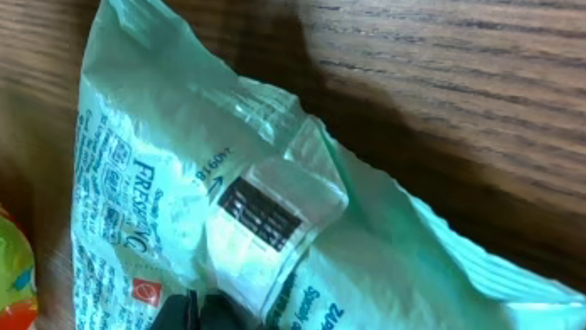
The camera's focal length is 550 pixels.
### Range to the spot at column 162, row 273? [cm] Number only.
8.9

### Range to the spot at column 216, row 260? [cm] Number only.
7.7

### Range to the spot at column 583, row 63? [cm] Number only.
7.3

### Range to the spot at column 51, row 271? [cm] Number only.
18.9

### Range to the spot at column 79, row 246? [cm] Number only.
10.0

### Range to the spot at column 0, row 115? [cm] Number only.
18.1

